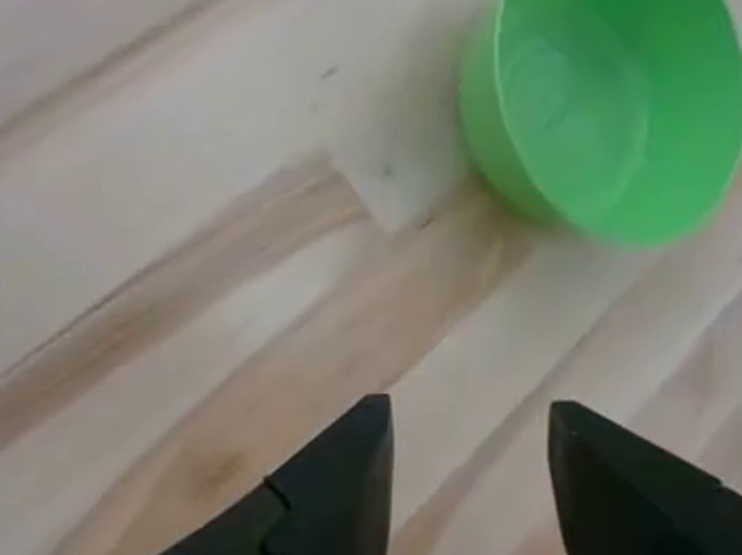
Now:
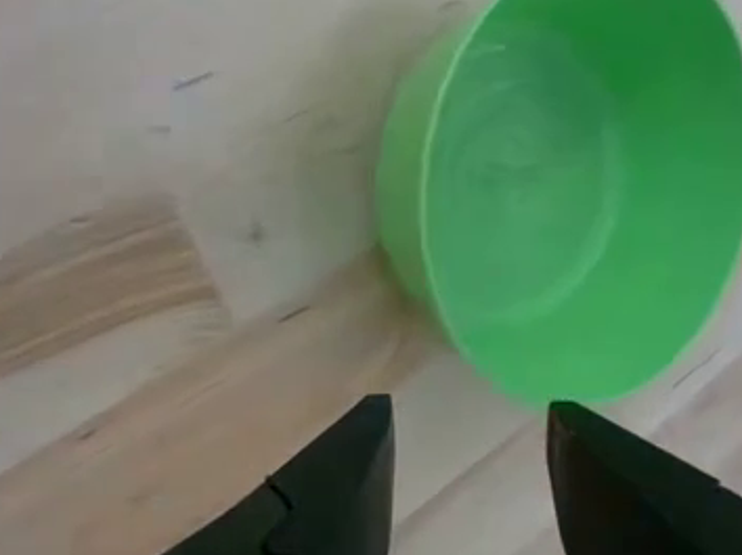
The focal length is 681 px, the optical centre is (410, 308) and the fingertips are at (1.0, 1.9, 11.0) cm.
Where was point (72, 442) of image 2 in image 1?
[290, 332]
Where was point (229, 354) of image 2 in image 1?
[386, 256]
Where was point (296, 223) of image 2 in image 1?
[415, 159]
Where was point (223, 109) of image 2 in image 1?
[351, 88]
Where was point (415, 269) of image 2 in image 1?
[512, 178]
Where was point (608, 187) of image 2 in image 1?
[636, 107]
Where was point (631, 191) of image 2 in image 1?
[654, 106]
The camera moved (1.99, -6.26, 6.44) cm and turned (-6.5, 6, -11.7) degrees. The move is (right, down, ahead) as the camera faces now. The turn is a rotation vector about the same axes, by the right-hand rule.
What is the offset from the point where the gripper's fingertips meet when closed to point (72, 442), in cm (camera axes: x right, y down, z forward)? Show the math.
Match in image 1: (290, 332)
Lens distortion: small
With the camera's turn undone = (290, 332) rotated by (6.5, -6, 11.7) degrees = (220, 222)
Shift in y = 222 - 442 = -220 px
Pixels from centre = 222 - 308 = -86 px
Depth = (focal length * move down - pixels from centre * move ahead) / shift = (681 * (-6.26) - (-86) * 6.44) / (-220) = (-4263.06 - (-553.84)) / (-220) = -3709.22 / (-220) = 16.9 cm
Right of the camera = (x - centre x) * depth / focal length = (72 - 410) * 16.9 / 681 = -8.4 cm
Down from the camera = (y - centre y) * depth / focal length = (442 - 308) * 16.9 / 681 = 3.3 cm
From the fingertips = (right, down, depth) - fingertips = (-8.4, 3.3, 16.9) - (1.0, 1.9, 11.0) = (-9.4, 1.4, 5.9) cm
If I closed now, would that point be between the fingertips? no
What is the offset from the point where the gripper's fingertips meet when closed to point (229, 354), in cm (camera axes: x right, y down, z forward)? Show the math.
Match in image 1: (386, 256)
Lens distortion: small
With the camera's turn undone = (386, 256) rotated by (6.5, -6, 11.7) degrees = (333, 166)
Shift in y = 166 - 354 = -188 px
Pixels from centre = 166 - 308 = -142 px
Depth = (focal length * move down - pixels from centre * move ahead) / shift = (681 * (-6.26) - (-142) * 6.44) / (-188) = (-4263.06 - (-914.48)) / (-188) = -3348.58 / (-188) = 17.8 cm
Right of the camera = (x - centre x) * depth / focal length = (229 - 410) * 17.8 / 681 = -4.7 cm
Down from the camera = (y - centre y) * depth / focal length = (354 - 308) * 17.8 / 681 = 1.2 cm
From the fingertips = (right, down, depth) - fingertips = (-4.7, 1.2, 17.8) - (1.0, 1.9, 11.0) = (-5.7, -0.7, 6.8) cm
If I closed now, would that point be between the fingertips? no
